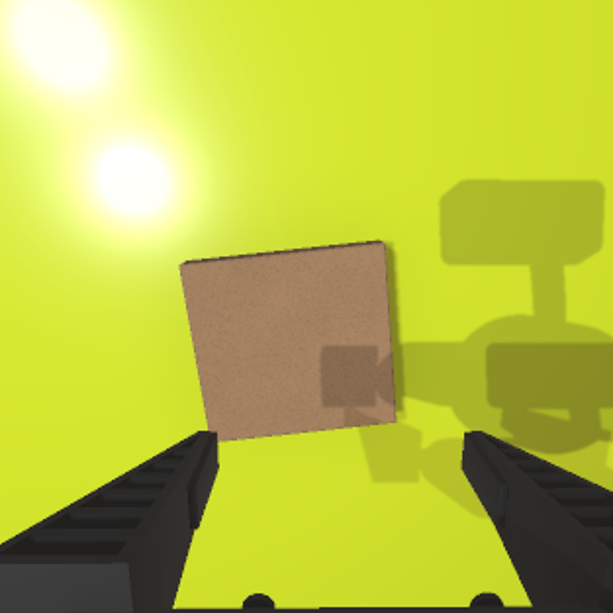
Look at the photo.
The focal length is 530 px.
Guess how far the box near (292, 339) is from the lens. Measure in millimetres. The box near (292, 339) sits about 264 millimetres away.
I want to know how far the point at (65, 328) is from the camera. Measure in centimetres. 28 centimetres, roughly.
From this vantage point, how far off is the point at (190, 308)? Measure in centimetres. Estimated at 26 centimetres.
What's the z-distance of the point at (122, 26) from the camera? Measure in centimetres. Around 26 centimetres.
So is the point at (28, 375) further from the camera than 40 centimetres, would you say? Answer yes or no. No
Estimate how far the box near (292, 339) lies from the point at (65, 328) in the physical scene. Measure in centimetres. 12 centimetres
